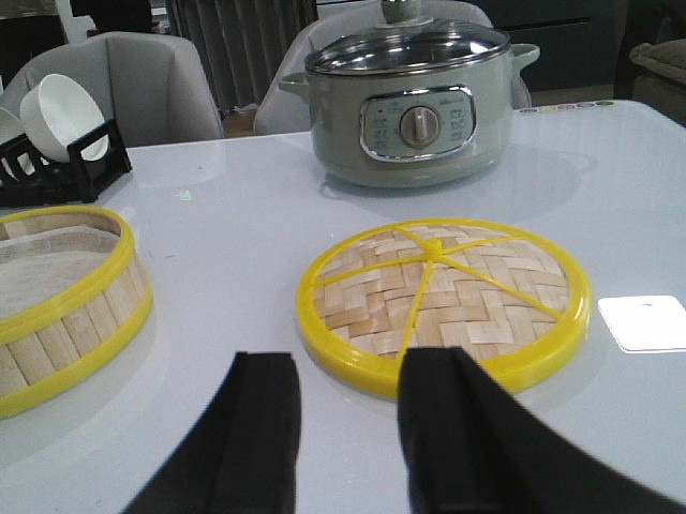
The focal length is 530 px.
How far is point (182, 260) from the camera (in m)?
0.533
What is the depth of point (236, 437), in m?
0.082
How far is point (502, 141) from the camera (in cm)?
60.2
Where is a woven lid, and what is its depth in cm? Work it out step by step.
Location: (485, 288)
Opposite edges: (298, 314), (588, 298)
Apparent size = √((588 - 298)² + (314 - 298)²) = 290 px
Actual size ≈ 20.6 cm
Distance from the camera = focal length · actual size / apparent size = 530 · 20.6 / 290 = 37.6 cm
